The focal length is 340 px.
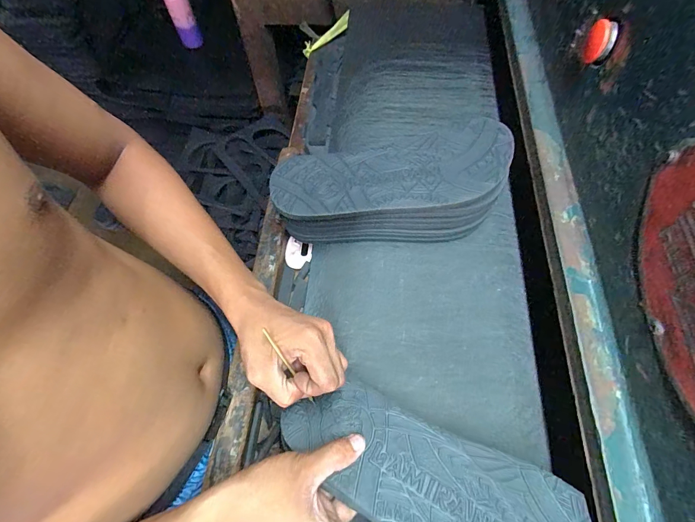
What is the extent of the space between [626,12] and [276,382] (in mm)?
467

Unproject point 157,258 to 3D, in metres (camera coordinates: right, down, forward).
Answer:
(-0.232, -0.003, 0.412)

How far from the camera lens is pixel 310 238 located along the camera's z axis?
1.492ft

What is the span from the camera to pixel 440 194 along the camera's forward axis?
392 millimetres

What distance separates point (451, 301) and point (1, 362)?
406mm

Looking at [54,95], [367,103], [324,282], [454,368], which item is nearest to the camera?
[54,95]

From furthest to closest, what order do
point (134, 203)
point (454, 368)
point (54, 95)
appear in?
point (454, 368)
point (134, 203)
point (54, 95)

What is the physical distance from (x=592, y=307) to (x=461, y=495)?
20.7 cm

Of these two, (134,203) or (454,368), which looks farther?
(454,368)

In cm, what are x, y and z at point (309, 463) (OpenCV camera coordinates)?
(-3.2, 17.4, 28.9)

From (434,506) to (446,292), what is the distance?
0.758 ft

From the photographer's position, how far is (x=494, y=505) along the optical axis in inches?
11.17

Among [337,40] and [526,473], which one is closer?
[526,473]

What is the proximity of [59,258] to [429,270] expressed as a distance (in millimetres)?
376

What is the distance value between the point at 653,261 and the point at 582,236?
88 mm

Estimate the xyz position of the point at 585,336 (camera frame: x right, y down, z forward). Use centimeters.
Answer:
(21.7, 6.8, 30.7)

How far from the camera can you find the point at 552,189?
0.384 metres

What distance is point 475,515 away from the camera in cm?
28.0

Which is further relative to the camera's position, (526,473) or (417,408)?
(417,408)

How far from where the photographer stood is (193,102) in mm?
1345

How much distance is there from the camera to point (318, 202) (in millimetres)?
401

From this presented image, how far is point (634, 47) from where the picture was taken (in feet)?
0.990

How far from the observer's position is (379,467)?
0.303 meters
